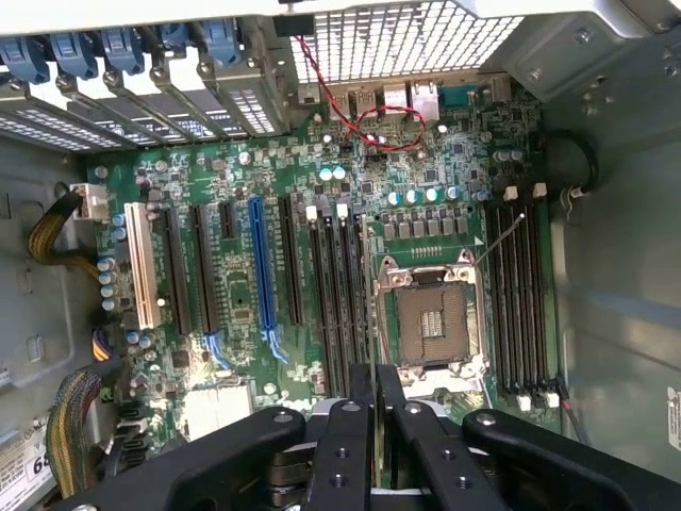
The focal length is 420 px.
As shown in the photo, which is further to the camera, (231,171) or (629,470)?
(231,171)

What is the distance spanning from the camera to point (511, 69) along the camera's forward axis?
0.795 feet

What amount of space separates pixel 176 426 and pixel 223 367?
57mm

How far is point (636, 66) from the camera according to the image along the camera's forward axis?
200 mm

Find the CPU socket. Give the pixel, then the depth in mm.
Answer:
(432, 319), 304 mm

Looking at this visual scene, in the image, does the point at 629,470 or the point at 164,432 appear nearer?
the point at 629,470

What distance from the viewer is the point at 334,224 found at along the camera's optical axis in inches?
11.64

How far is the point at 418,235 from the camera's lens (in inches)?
11.60

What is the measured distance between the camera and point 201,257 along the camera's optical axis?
0.963ft

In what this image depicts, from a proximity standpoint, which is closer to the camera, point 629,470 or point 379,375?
point 629,470

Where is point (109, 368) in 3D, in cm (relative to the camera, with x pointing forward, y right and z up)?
(23.9, -13.3, -6.3)

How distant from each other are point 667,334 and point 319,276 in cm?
20.1

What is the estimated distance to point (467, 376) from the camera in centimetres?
30.5

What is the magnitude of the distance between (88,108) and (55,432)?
0.557 feet

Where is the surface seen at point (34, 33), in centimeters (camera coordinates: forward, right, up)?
(14.1, -10.4, 7.7)

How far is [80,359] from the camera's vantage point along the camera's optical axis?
279mm

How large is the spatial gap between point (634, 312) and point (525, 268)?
85 mm

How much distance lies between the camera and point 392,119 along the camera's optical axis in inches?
11.18
